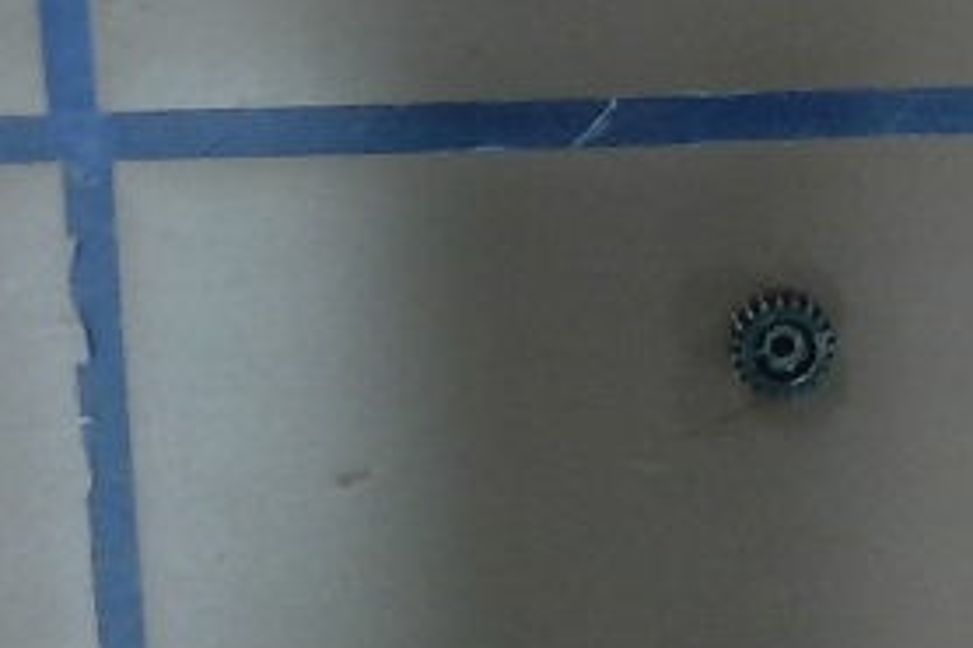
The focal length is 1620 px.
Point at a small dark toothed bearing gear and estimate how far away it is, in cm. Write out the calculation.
Location: (778, 331)
Endpoints: (784, 288), (784, 397)
Size in pixels = 397 - 288 = 109 px
Actual size ≈ 2.3 cm
Depth = focal length · actual size / size in pixels = 1620 · 2.3 / 109 = 34.2 cm
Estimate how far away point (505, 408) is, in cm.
34.0
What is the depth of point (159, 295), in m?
0.33
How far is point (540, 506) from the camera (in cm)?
34.4
